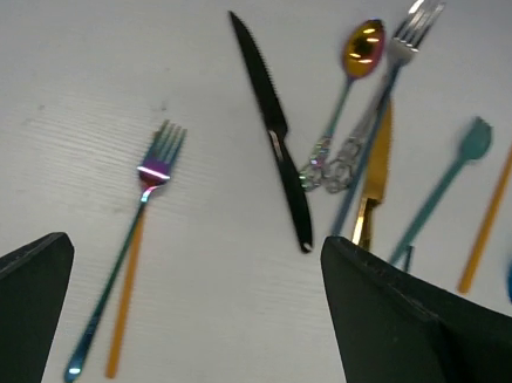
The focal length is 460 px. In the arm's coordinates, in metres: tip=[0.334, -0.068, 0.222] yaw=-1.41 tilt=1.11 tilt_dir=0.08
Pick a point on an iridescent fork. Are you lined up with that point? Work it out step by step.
Iridescent fork: pixel (150, 175)
Going straight down, the gripper lands at: (161, 274)
Error right in the picture ≈ -0.011 m
Error up in the picture ≈ 0.073 m
Picture right, in the arm's axes = (cos(yaw), sin(yaw)) = (cos(-1.41), sin(-1.41)) = (0.160, -0.987)
Picture up, in the arm's axes = (-sin(yaw), cos(yaw)) = (0.987, 0.160)
Move = error right × picture right + error up × picture up = -0.011 × (0.160, -0.987) + 0.073 × (0.987, 0.160) = (0.070, 0.023) m
Target = tip + move = (0.334, -0.068) + (0.070, 0.023) = (0.404, -0.045) m
Length of the move = √(0.070² + 0.023²) = 0.074 m
Lined up (within 0.02 m)? 0.074 ≥ 0.02, so no
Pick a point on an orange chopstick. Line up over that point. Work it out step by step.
Orange chopstick: pixel (117, 337)
Going straight down, the gripper lands at: (161, 274)
Error right in the picture ≈ -0.031 m
Error up in the picture ≈ -0.047 m
Picture right, in the arm's axes = (cos(yaw), sin(yaw)) = (cos(-1.41), sin(-1.41)) = (0.160, -0.987)
Picture up, in the arm's axes = (-sin(yaw), cos(yaw)) = (0.987, 0.160)
Move = error right × picture right + error up × picture up = -0.031 × (0.160, -0.987) + (-0.047) × (0.987, 0.160) = (-0.051, 0.023) m
Target = tip + move = (0.334, -0.068) + (-0.051, 0.023) = (0.283, -0.045) m
Length of the move = √((-0.051)² + 0.023²) = 0.056 m
Lined up to begin with (within 0.02 m)? 0.056 ≥ 0.02, so no
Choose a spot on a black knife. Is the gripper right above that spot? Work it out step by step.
Black knife: pixel (273, 132)
Going straight down, the gripper lands at: (161, 274)
Error right in the picture ≈ 0.089 m
Error up in the picture ≈ 0.116 m
Picture right, in the arm's axes = (cos(yaw), sin(yaw)) = (cos(-1.41), sin(-1.41)) = (0.160, -0.987)
Picture up, in the arm's axes = (-sin(yaw), cos(yaw)) = (0.987, 0.160)
Move = error right × picture right + error up × picture up = 0.089 × (0.160, -0.987) + 0.116 × (0.987, 0.160) = (0.129, -0.069) m
Target = tip + move = (0.334, -0.068) + (0.129, -0.069) = (0.463, -0.137) m
Length of the move = √(0.129² + (-0.069)²) = 0.146 m
Lined up (within 0.02 m)? 0.146 ≥ 0.02, so no
